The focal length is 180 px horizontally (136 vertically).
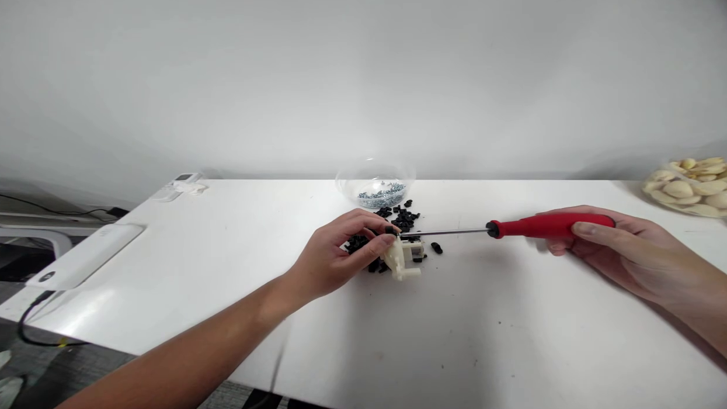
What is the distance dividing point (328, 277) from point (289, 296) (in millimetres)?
47

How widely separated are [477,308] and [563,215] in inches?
6.60

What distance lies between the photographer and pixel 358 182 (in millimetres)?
394

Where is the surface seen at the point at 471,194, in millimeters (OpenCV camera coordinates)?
(195, -24, 312)

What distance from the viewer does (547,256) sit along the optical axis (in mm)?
221

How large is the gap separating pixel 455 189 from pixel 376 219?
20.5cm

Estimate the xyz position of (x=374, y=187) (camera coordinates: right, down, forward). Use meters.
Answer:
(0.025, -0.046, 0.370)

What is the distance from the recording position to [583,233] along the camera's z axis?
6.03 inches

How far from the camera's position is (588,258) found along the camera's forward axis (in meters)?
0.20

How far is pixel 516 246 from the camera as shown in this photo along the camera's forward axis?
0.786 feet

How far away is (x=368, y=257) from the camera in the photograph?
0.19m

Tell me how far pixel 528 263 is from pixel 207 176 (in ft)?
2.83

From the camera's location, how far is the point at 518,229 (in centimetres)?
17.6

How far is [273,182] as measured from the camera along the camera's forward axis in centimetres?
45.4

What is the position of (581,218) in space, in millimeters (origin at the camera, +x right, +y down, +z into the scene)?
(225, 20, 168)

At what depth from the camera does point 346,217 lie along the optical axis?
221 mm
